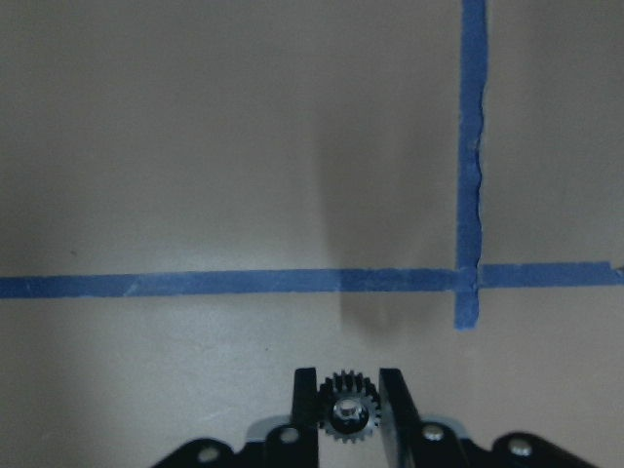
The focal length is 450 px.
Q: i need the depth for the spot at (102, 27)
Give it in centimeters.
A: The spot at (102, 27) sits about 17 cm away.
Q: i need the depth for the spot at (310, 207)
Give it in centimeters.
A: The spot at (310, 207) sits about 18 cm away.
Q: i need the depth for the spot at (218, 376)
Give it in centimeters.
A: The spot at (218, 376) sits about 20 cm away.
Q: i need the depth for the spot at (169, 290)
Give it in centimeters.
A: The spot at (169, 290) sits about 19 cm away.
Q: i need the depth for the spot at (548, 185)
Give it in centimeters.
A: The spot at (548, 185) sits about 17 cm away.
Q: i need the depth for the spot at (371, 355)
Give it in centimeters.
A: The spot at (371, 355) sits about 19 cm away.
